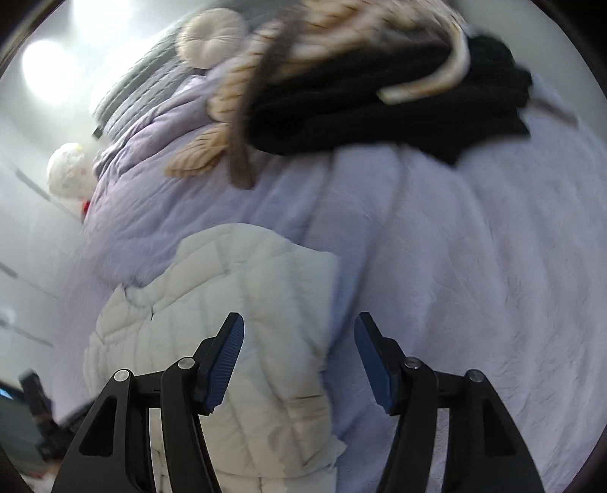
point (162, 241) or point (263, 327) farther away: point (162, 241)
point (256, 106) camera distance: 8.7 inches
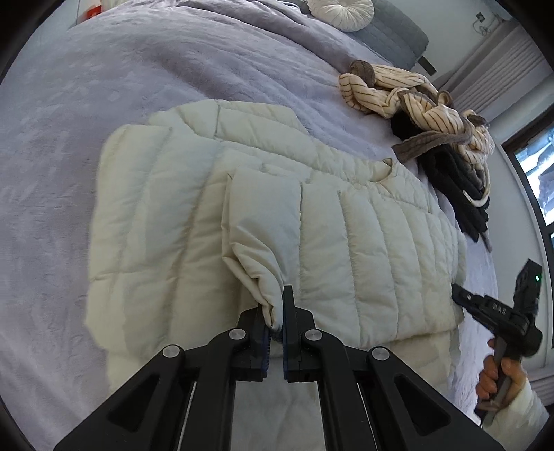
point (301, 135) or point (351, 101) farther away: point (351, 101)
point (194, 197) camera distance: 5.1 inches
